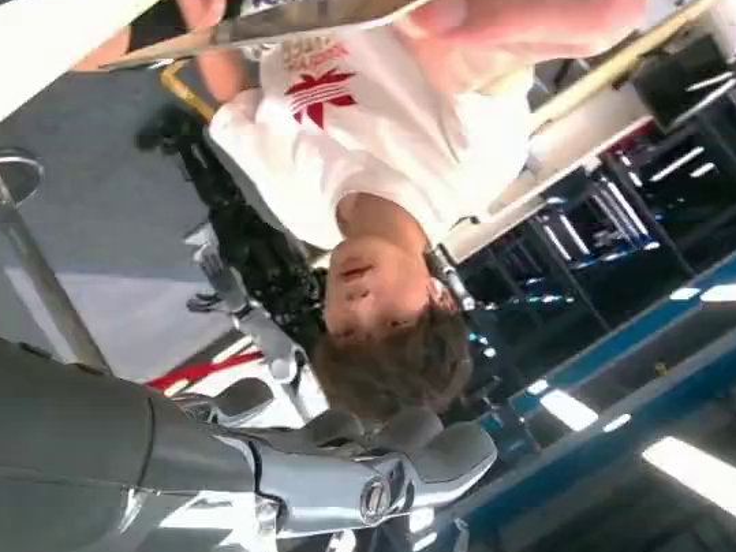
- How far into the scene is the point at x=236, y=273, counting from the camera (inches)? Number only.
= 79.6
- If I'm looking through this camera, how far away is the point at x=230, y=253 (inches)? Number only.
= 80.9
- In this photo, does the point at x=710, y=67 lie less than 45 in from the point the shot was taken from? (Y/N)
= N.
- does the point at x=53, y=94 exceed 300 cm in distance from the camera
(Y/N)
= N.
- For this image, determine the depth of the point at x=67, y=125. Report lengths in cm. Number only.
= 200.3
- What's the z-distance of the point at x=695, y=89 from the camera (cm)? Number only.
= 285.8
